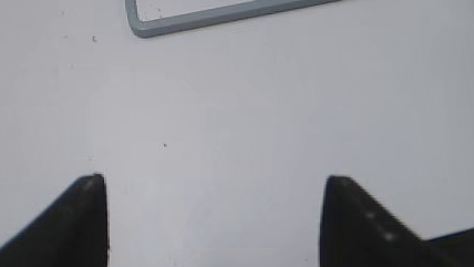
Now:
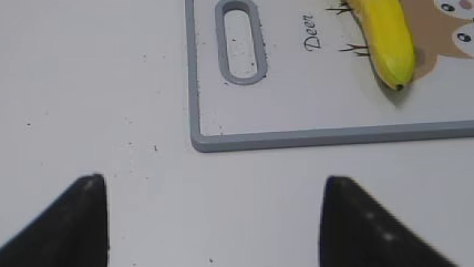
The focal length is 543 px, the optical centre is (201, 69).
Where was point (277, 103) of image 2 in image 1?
out of view
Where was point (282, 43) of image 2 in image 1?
out of view
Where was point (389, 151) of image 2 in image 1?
[331, 13]
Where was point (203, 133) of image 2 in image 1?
[141, 18]
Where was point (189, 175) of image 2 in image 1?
[133, 65]
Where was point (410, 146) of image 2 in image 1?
[352, 6]
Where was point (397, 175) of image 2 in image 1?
[339, 38]
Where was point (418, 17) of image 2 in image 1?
out of view
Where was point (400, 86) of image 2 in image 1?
out of view
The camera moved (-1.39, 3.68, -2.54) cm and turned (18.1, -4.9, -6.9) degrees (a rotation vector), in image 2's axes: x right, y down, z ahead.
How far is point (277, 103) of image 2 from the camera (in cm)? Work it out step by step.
In image 1: out of view, so can't triangulate
Estimated depth ≈ 43.4 cm
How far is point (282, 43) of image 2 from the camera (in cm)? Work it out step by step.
In image 1: out of view, so can't triangulate
Estimated depth ≈ 47.8 cm
